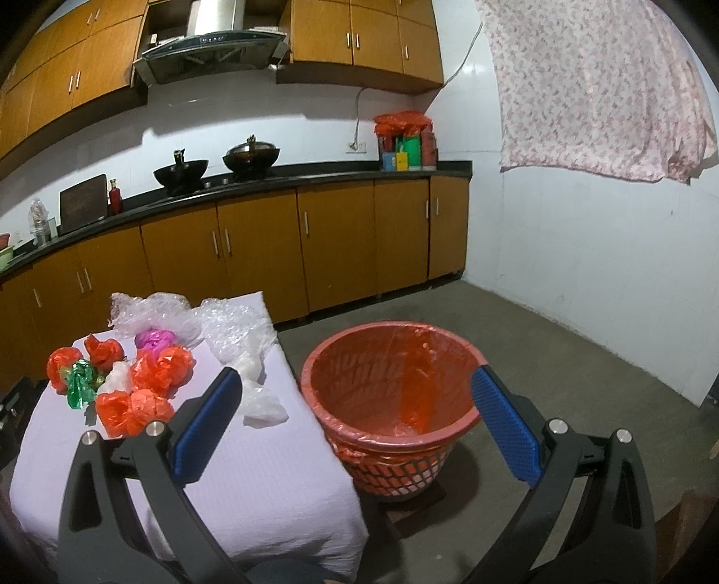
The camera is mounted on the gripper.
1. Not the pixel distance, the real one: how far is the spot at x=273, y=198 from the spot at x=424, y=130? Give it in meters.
1.28 meters
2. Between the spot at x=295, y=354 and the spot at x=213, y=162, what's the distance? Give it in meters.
1.28 meters
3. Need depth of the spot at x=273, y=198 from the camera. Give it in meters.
1.17 meters
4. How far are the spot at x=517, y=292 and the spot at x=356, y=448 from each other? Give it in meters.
1.61 meters
